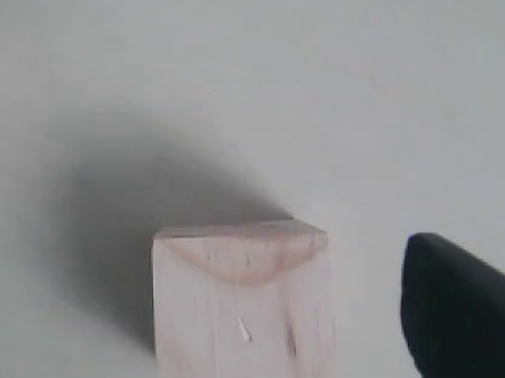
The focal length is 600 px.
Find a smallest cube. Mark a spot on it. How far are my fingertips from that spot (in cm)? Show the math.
Where the fingertips would meet: pixel (189, 287), depth ~ 12.0 cm
Smallest cube: pixel (245, 317), depth ~ 20.2 cm
Forward = object depth - fingertip depth = 20.2 - 12.0 = 8.2 cm
Right of the fingertips ~ 2.0 cm
Down from the fingertips ~ 3.3 cm
Total distance = sqrt(forward**2 + right**2 + down**2) = sqrt(8.2**2 + 2.0**2 + 3.3**2) = 9.1 cm
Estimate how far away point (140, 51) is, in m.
0.277
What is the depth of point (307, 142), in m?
0.271
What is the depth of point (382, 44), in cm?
27.5
